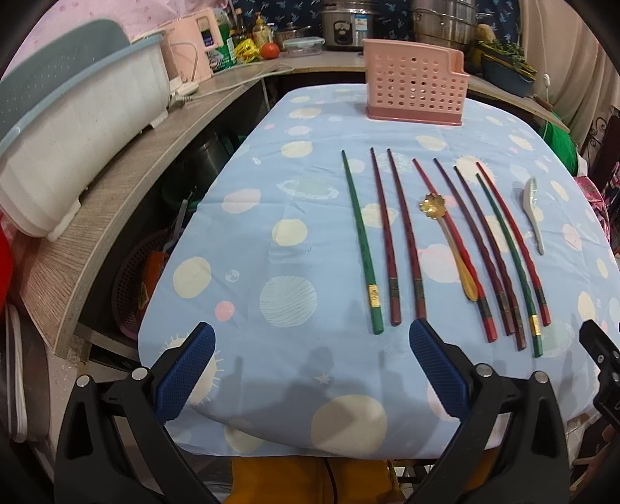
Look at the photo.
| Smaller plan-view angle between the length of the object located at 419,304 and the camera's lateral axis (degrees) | 85 |
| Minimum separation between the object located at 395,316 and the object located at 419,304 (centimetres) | 1.3 |
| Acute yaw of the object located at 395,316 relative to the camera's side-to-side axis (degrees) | 86 |
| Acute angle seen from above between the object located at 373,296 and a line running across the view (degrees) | 86 |
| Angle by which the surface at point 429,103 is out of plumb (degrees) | 2 |
